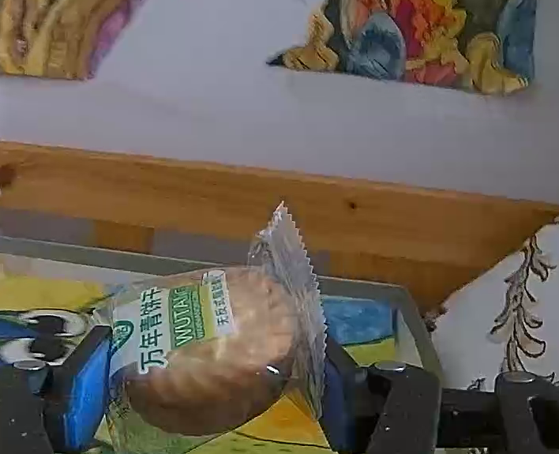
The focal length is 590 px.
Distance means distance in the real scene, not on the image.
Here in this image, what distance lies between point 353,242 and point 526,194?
0.185 metres

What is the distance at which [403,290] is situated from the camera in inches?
17.27

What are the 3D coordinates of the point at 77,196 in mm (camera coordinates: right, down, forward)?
(-163, -24, 458)

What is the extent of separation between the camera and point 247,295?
13.5cm

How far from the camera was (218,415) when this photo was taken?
0.127 metres

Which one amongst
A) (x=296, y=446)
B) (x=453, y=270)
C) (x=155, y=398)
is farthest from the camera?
(x=453, y=270)

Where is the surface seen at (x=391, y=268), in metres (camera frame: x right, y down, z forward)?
(0.086, 0.032, 0.449)

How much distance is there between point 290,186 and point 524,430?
1.238 ft

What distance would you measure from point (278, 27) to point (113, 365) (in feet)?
1.406

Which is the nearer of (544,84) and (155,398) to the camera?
(155,398)

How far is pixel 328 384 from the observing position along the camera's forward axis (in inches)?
4.44

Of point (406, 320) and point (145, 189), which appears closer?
point (406, 320)

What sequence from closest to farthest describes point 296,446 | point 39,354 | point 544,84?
point 296,446 < point 39,354 < point 544,84

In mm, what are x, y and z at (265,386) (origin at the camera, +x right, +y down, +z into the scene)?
(-3, 35, 127)

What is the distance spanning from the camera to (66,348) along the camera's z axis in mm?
364

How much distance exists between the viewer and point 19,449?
0.218 feet

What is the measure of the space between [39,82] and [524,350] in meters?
0.466

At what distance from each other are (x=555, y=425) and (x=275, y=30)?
46.9cm

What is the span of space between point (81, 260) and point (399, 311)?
0.253m

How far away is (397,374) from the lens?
104 millimetres

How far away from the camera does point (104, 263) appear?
0.459 meters

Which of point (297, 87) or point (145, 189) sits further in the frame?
point (297, 87)

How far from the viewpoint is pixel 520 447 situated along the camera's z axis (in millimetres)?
69
